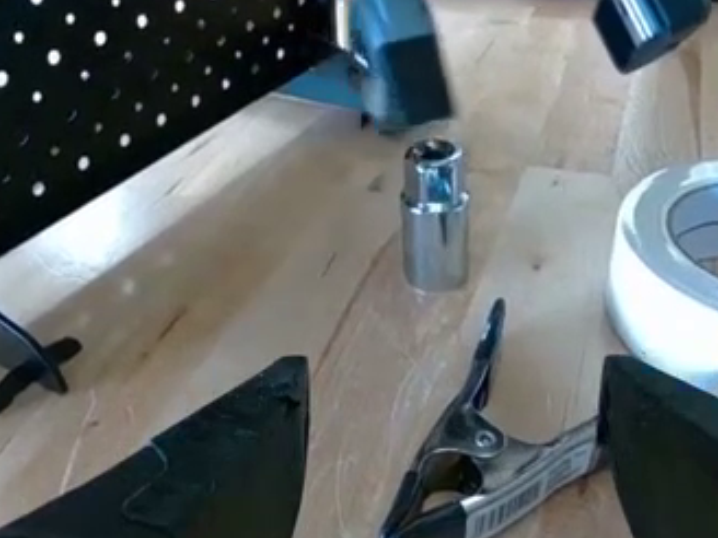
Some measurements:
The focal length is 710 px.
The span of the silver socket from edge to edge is 2.6 centimeters.
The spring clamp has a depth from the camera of 19.7 centimeters.
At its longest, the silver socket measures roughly 6.1 centimeters.
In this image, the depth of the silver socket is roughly 26.6 centimeters.
